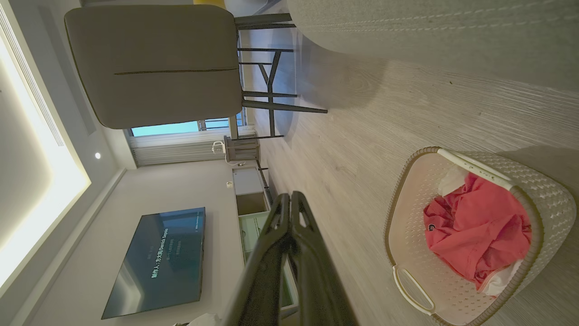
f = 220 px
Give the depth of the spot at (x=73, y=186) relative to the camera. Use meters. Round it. About 2.73 meters
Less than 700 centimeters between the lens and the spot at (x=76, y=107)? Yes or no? Yes
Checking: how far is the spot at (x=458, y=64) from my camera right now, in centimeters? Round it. About 18 centimeters
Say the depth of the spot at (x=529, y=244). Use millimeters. About 309 millimeters
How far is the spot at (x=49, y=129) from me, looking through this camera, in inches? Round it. About 94 inches
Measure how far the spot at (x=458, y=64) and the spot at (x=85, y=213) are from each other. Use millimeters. About 3969 millimeters
